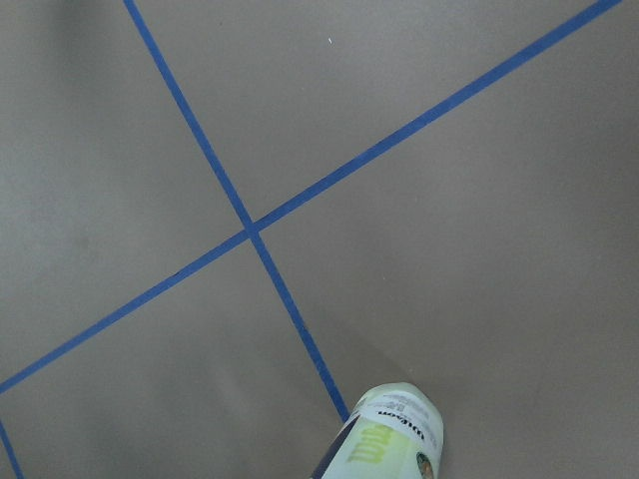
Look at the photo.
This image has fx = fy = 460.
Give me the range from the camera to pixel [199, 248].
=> 45.5 cm.
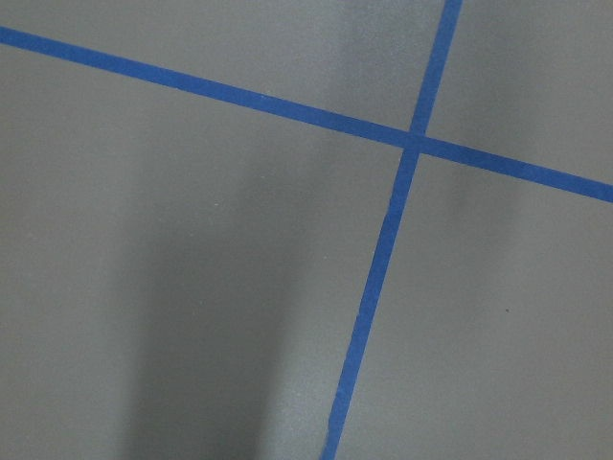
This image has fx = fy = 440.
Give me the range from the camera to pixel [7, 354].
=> 28.5 cm.
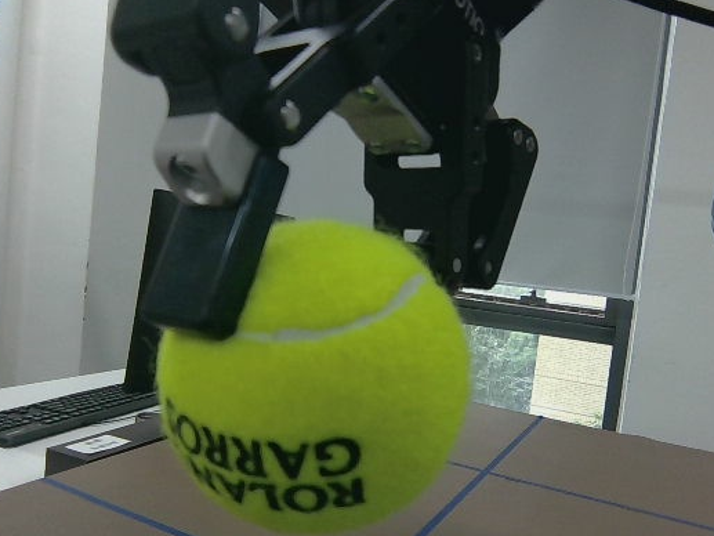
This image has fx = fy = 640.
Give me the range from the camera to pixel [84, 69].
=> 231.5 cm.
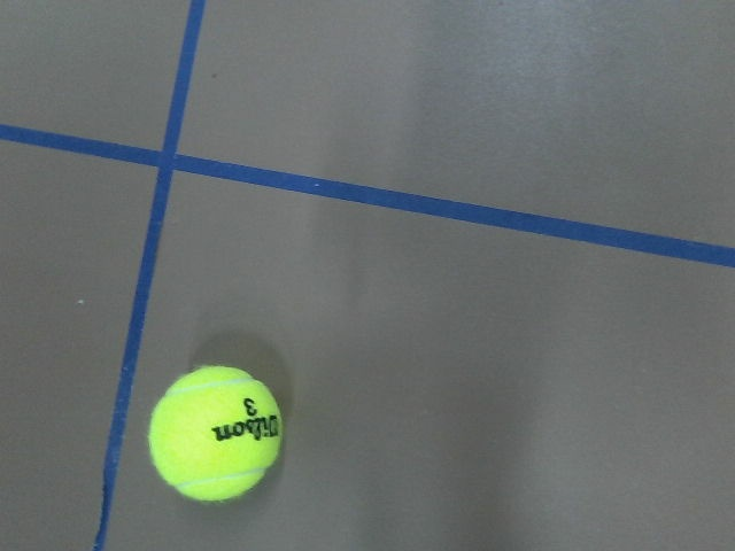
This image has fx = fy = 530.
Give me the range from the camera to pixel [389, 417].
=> 31.3 cm.
